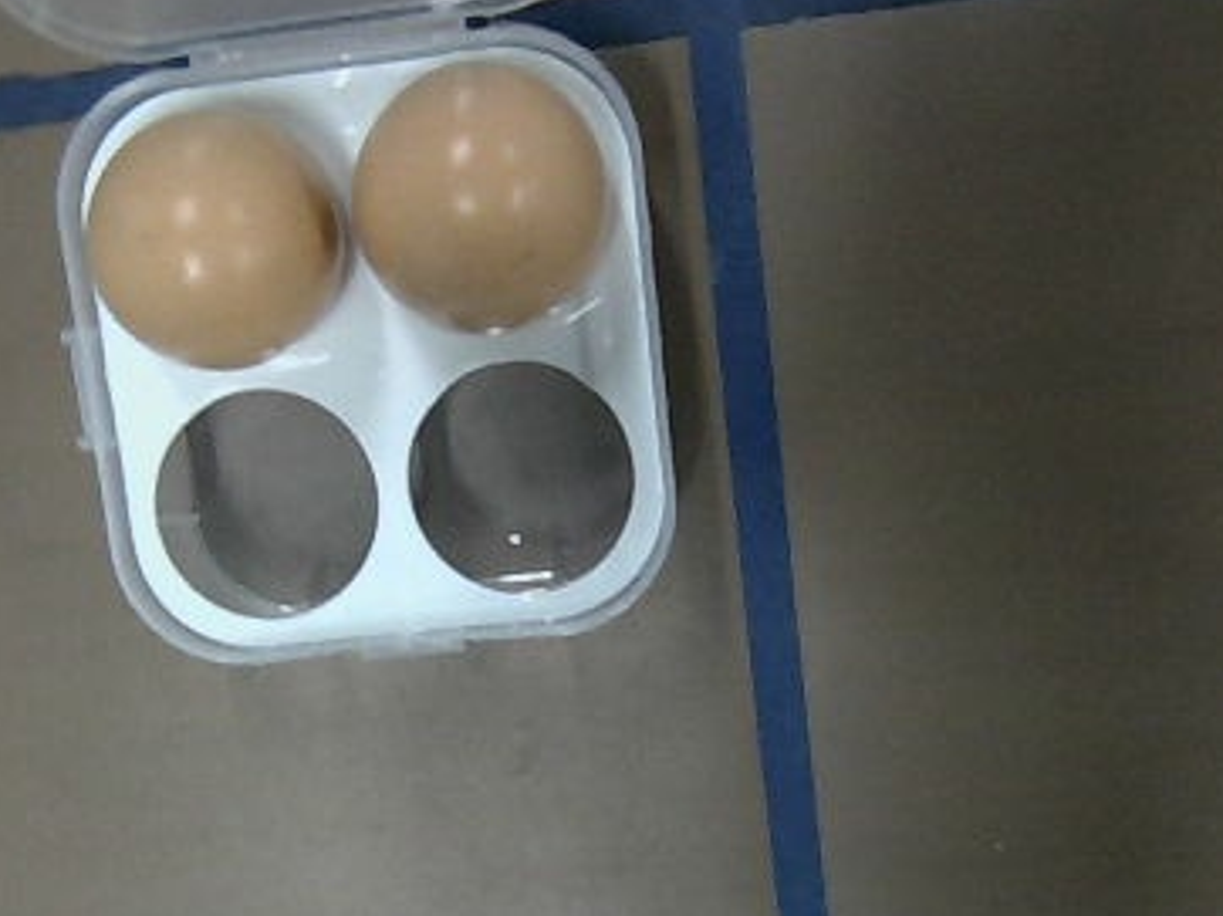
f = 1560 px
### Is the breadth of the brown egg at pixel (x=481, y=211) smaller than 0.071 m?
Yes.

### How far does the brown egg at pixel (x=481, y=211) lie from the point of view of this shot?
0.235 m.

